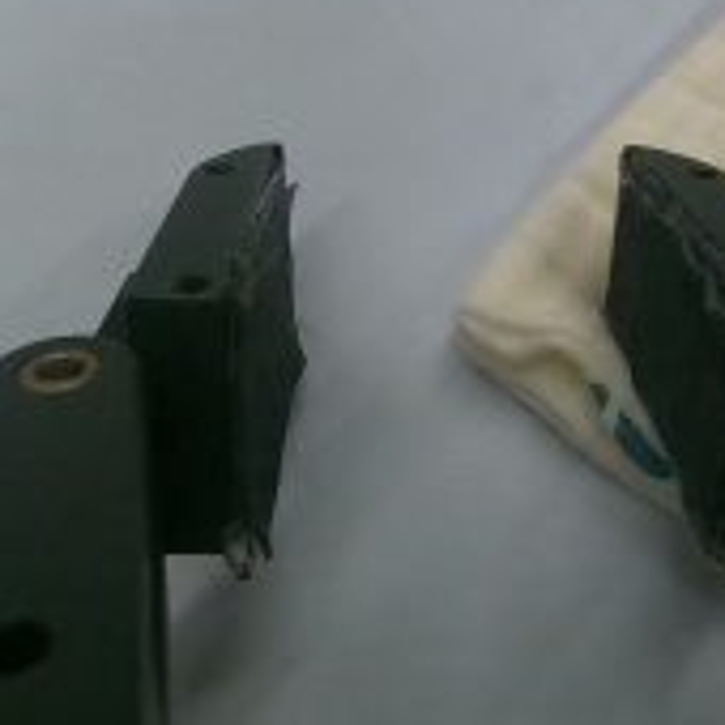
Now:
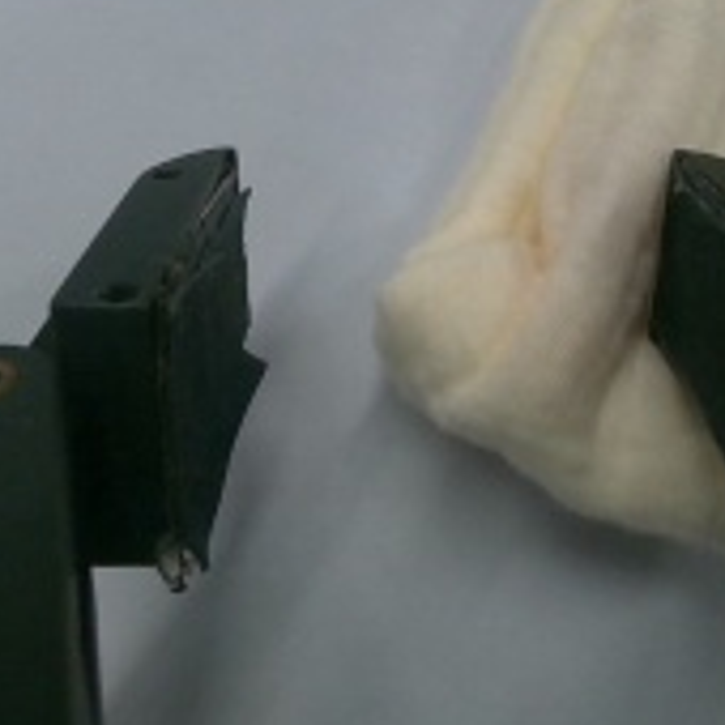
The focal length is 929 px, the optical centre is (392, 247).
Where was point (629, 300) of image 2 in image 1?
moved
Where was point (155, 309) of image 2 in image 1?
on the gripper
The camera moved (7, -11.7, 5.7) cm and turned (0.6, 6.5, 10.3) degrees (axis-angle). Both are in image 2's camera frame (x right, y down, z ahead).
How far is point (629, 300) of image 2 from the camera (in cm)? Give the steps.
In image 1: it moved, so can't triangulate
Depth ≈ 9.8 cm
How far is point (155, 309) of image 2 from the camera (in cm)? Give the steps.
In image 1: it moves with the camera, so can't triangulate
Depth ≈ 7.4 cm
